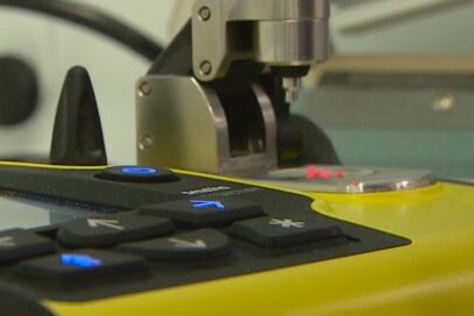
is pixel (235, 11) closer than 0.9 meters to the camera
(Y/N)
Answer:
Y.
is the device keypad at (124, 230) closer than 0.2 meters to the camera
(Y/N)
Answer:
N.
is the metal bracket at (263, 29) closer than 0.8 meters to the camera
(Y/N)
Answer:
Y.
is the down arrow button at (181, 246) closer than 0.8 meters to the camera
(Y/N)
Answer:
Y.
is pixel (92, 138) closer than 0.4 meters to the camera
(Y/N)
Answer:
N.
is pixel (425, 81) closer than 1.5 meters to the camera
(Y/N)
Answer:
Y.
